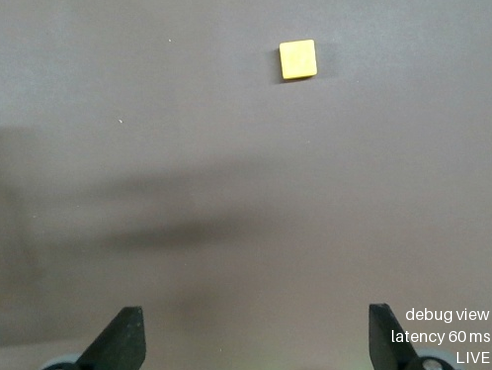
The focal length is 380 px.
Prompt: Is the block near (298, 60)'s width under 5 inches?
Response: yes

